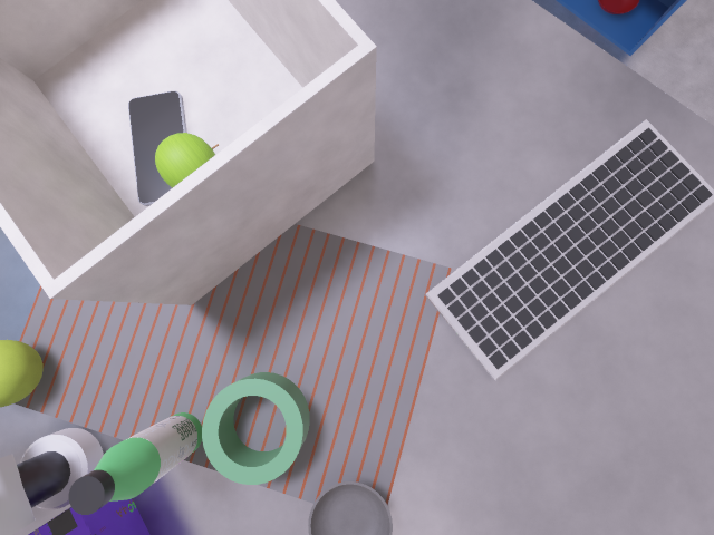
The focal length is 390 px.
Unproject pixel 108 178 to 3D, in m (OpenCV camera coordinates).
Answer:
(-0.330, -0.118, 0.515)

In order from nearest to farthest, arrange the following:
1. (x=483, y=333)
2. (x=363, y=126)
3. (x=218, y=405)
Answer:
(x=363, y=126)
(x=218, y=405)
(x=483, y=333)

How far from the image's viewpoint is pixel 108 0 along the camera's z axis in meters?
0.517

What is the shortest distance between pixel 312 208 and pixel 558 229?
30.5cm

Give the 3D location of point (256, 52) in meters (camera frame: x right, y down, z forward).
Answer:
(-0.138, -0.293, 0.529)

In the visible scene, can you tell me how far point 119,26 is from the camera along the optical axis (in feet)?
1.777

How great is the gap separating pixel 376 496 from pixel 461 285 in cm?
26.2

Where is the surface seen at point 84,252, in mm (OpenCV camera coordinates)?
(-239, -13, 339)

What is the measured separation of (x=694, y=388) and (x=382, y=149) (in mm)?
478

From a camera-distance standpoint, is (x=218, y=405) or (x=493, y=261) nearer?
(x=218, y=405)

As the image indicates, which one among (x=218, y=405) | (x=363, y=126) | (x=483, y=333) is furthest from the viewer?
(x=483, y=333)

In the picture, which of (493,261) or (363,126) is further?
(493,261)

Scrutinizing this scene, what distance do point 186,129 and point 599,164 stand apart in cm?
53.5

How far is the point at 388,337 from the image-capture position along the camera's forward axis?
1.577 ft

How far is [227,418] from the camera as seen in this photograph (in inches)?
17.82

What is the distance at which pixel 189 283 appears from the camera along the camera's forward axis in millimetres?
428

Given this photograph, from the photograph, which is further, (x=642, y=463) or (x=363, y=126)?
(x=642, y=463)

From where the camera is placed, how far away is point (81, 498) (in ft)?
1.034

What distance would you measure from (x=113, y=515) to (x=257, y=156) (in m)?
0.432

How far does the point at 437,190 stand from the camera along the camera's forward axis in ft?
1.644

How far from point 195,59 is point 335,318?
40.2cm

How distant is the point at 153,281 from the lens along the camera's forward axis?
36.4 cm

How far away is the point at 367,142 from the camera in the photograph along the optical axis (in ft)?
1.434
